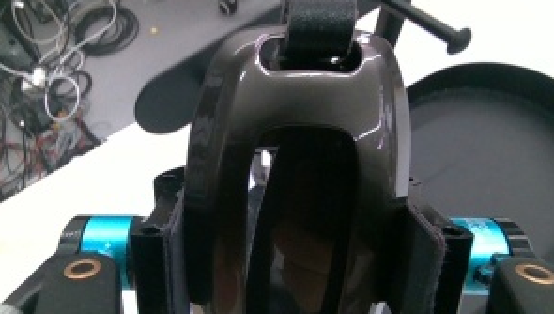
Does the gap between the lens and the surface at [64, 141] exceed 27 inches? Yes
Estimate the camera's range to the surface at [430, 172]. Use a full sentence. The camera is separated from the surface at [430, 172] by 12.3 inches.
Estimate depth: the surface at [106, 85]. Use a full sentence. As far as I can tell, the surface at [106, 85] is 49.0 inches from the camera.
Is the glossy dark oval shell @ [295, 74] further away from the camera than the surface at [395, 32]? No
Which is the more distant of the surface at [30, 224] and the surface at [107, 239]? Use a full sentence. Between the surface at [30, 224] and the surface at [107, 239], the object deeper in the scene is the surface at [30, 224].
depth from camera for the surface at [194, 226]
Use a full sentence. The z-distance from the camera to the surface at [194, 226] is 3.1 inches.
